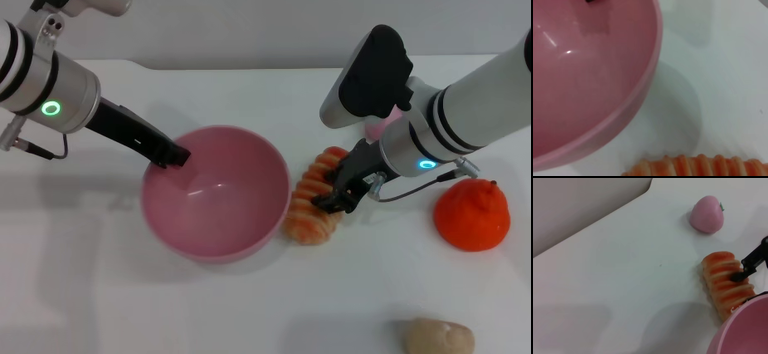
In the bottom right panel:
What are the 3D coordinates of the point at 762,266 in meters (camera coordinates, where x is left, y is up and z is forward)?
(-0.200, 0.001, 0.397)

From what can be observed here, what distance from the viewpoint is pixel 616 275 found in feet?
1.12

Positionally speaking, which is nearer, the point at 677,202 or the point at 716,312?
the point at 716,312

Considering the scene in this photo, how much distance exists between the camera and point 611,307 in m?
0.31

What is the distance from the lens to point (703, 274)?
365 millimetres

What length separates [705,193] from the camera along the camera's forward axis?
484mm

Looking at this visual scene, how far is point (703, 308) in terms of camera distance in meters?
0.33

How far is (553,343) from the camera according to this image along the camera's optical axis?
0.28 meters

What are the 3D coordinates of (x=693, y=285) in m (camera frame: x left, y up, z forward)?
(-0.072, -0.029, 0.353)

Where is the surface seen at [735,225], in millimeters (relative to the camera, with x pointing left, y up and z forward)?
(-172, 81, 442)

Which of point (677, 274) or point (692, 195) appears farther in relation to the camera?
point (692, 195)

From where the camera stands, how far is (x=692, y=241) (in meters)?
0.40

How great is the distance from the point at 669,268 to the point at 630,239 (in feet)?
0.27

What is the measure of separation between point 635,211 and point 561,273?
178 mm

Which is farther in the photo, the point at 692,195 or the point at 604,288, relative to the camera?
the point at 692,195

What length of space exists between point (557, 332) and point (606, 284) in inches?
3.52

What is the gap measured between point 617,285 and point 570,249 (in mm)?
96

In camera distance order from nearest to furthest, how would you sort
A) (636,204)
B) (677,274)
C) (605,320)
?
(605,320), (677,274), (636,204)

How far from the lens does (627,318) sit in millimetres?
307

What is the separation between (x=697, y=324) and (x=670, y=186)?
0.30 m

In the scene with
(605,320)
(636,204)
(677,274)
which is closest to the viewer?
(605,320)

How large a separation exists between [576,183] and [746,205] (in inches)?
13.71

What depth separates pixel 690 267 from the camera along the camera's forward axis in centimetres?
37.1
